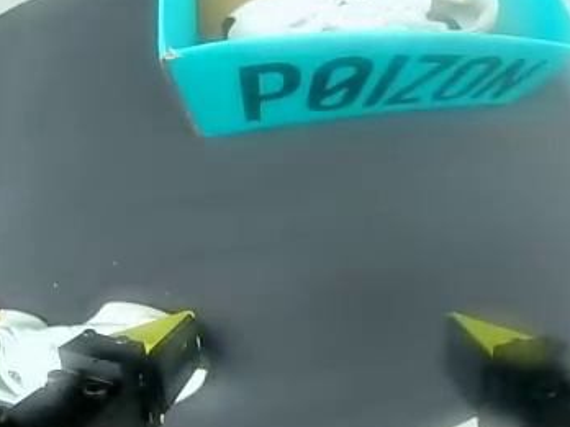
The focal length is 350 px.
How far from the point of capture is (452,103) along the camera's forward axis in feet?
1.171

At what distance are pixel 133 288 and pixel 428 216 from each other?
32.3 centimetres

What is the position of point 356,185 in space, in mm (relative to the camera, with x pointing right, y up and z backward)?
(74, 29, -354)

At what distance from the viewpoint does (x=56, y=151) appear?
0.344 meters

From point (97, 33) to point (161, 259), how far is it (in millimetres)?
306

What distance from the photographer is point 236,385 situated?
325mm

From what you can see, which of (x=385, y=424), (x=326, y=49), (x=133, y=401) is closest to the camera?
(x=133, y=401)

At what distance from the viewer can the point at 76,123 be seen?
0.348m

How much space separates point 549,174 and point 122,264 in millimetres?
541

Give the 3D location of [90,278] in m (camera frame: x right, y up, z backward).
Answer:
(-0.212, -0.073, -0.330)

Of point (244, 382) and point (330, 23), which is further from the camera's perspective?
point (244, 382)

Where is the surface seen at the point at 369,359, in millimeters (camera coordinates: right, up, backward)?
(85, -154, -333)

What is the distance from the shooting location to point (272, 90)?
273mm

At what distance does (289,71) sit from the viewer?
246 mm

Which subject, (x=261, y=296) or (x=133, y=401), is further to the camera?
(x=261, y=296)

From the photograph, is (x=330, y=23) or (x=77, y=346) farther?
(x=330, y=23)

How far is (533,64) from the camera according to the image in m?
0.258

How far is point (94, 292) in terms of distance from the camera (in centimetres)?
32.9

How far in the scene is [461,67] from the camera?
265 mm

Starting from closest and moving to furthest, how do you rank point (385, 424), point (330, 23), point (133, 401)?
point (133, 401) → point (330, 23) → point (385, 424)

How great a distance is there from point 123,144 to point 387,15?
11.89 inches

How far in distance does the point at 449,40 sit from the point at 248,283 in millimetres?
284

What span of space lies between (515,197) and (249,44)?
0.359 metres
